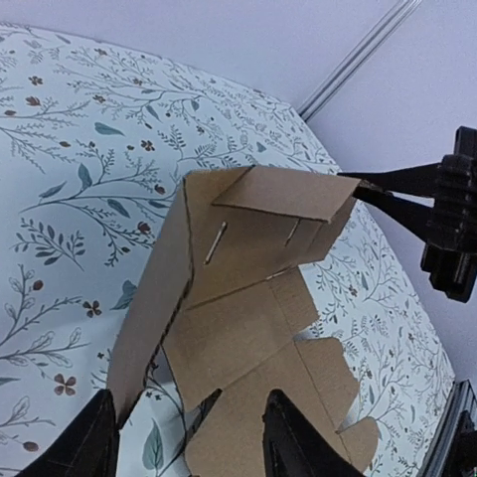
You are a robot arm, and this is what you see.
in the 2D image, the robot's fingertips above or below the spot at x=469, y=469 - Above.
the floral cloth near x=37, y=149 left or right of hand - Left.
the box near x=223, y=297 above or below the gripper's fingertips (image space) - Above.
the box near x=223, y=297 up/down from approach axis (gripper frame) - 6.8 centimetres down.
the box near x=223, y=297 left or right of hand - Right.
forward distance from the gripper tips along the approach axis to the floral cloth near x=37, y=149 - 20.3 centimetres.
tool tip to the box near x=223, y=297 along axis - 15.4 centimetres.
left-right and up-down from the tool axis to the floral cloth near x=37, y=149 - 13.0 centimetres left, then 4.1 centimetres up.
